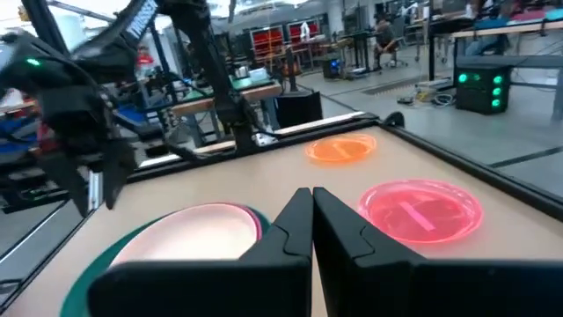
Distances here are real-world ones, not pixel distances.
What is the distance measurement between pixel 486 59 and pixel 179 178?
3.484m

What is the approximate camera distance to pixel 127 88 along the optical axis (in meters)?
2.276

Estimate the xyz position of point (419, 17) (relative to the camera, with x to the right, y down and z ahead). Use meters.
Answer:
(2.183, -2.215, 4.469)

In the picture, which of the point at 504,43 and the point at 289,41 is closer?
the point at 504,43

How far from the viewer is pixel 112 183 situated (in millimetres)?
316

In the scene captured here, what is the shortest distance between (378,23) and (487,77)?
7.628 feet

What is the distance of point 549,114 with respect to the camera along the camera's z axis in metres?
2.613

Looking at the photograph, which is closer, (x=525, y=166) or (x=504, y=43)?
(x=525, y=166)

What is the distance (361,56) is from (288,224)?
5.272 m

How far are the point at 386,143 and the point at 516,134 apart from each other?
7.958 ft

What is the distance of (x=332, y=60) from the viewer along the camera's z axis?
15.940 feet

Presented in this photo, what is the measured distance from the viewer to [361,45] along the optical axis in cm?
478.3

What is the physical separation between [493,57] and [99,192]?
368.2cm

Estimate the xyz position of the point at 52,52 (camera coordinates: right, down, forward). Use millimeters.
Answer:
(-272, -125, 336)

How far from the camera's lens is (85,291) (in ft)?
1.105

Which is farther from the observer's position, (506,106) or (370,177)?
(506,106)

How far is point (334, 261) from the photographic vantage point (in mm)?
74

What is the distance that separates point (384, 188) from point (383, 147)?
0.206 metres

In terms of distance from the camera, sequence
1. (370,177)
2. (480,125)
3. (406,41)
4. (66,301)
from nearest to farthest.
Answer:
(66,301) → (370,177) → (480,125) → (406,41)

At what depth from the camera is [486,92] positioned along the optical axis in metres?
2.856

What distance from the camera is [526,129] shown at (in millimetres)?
2414

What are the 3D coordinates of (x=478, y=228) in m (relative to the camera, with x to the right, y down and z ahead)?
(0.246, 0.089, 0.353)

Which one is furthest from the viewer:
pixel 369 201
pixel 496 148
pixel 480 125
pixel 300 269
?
pixel 480 125
